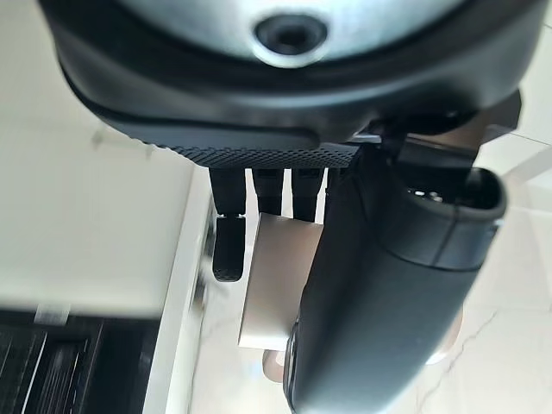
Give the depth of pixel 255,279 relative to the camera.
135 millimeters

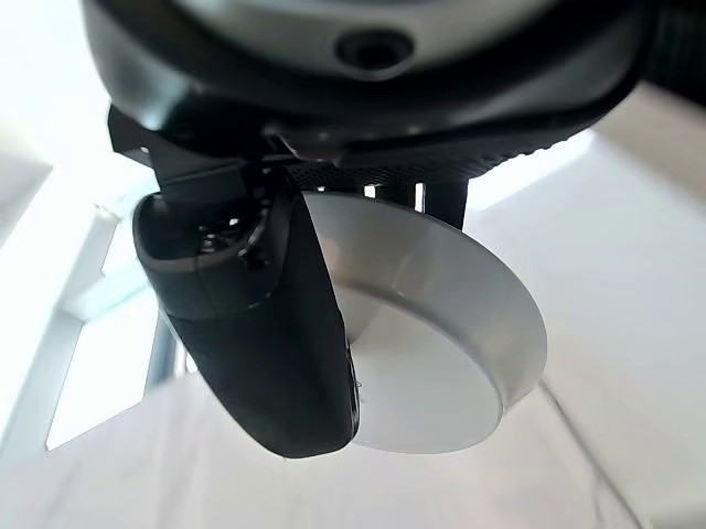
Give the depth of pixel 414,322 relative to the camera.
119 millimeters

